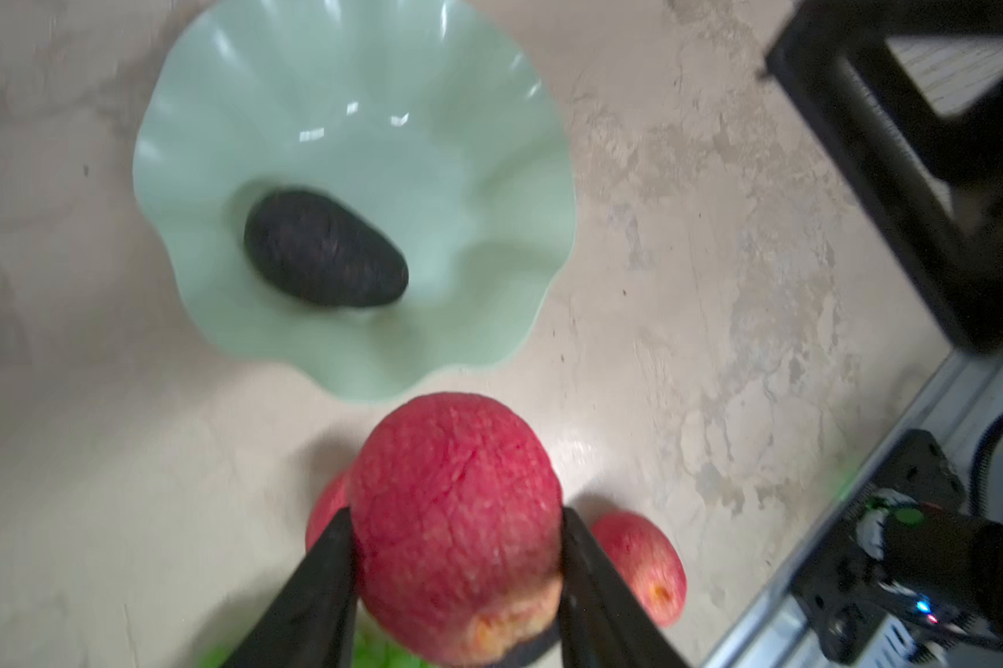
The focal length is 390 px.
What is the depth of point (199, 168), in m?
0.203
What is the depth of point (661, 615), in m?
0.222
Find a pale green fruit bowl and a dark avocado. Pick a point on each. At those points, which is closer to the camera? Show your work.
Pale green fruit bowl: pixel (346, 85), depth ≈ 24.5 cm
Dark avocado: pixel (316, 250), depth ≈ 19.2 cm
Comparison: 19.2 < 24.5
Closer: dark avocado
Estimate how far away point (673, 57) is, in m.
0.347
